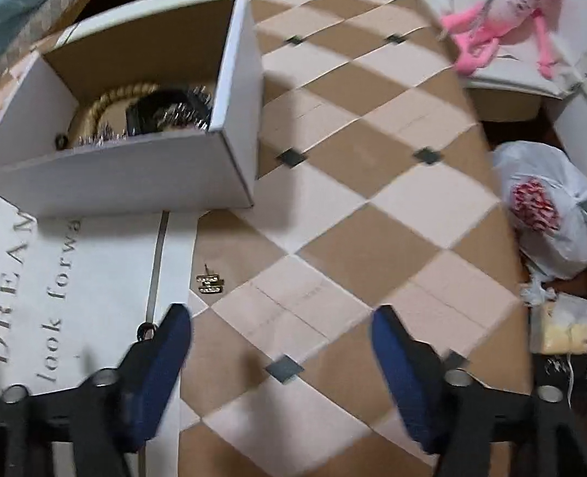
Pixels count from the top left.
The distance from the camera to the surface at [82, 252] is 8 inches.
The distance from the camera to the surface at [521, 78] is 20 inches.
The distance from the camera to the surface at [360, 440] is 6 inches.
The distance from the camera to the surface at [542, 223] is 18 inches.
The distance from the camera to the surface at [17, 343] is 7 inches.
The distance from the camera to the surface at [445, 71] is 8 inches.
